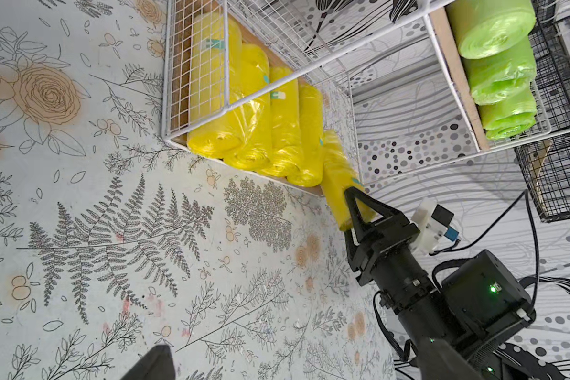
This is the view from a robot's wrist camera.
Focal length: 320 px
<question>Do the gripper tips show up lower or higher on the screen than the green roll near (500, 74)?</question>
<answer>lower</answer>
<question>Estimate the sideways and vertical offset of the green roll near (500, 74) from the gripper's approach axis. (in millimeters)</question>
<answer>right 161mm; up 38mm</answer>
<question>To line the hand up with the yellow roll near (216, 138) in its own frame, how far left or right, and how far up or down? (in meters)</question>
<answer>left 0.072m; down 0.021m</answer>
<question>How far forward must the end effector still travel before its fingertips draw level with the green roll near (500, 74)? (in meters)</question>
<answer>approximately 0.195m</answer>
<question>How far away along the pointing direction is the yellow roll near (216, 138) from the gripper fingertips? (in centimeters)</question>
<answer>approximately 22.0cm</answer>
